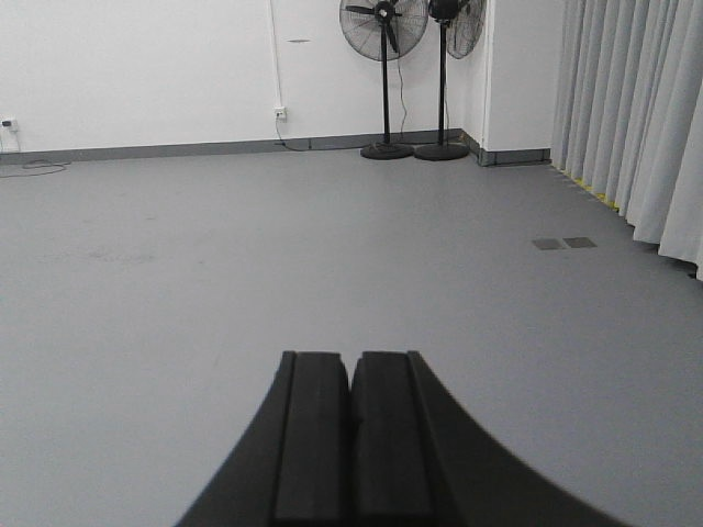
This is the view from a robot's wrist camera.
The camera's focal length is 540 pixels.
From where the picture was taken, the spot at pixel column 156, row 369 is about 1.68 metres away.
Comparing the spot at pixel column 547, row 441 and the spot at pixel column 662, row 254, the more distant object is the spot at pixel column 662, row 254.
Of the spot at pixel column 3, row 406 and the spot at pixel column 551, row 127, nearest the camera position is the spot at pixel column 3, row 406.
